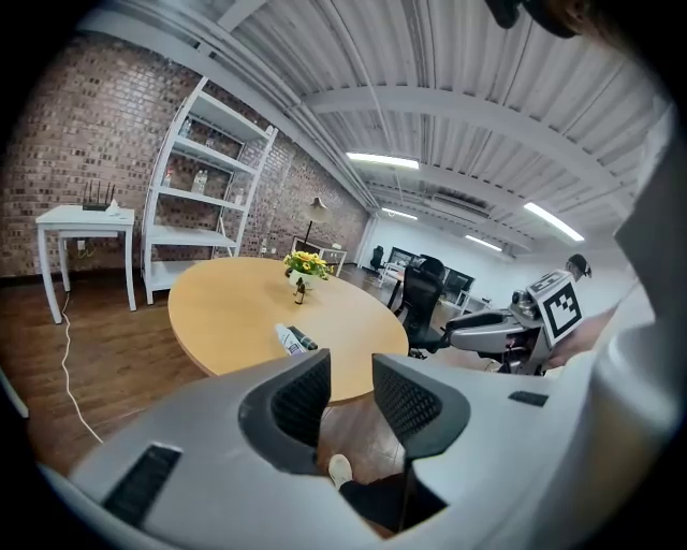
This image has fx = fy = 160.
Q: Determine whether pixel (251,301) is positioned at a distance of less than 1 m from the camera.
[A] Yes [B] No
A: [A]
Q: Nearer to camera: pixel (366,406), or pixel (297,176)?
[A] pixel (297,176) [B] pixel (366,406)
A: [B]
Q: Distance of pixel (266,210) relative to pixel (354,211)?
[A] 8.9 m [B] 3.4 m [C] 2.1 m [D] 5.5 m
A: [B]
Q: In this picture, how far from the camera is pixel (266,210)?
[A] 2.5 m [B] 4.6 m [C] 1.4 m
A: [A]
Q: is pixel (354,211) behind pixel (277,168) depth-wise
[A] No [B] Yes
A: [B]
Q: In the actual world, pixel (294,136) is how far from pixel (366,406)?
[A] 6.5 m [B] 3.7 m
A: [B]
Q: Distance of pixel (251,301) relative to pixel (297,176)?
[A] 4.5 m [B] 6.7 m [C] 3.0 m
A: [C]
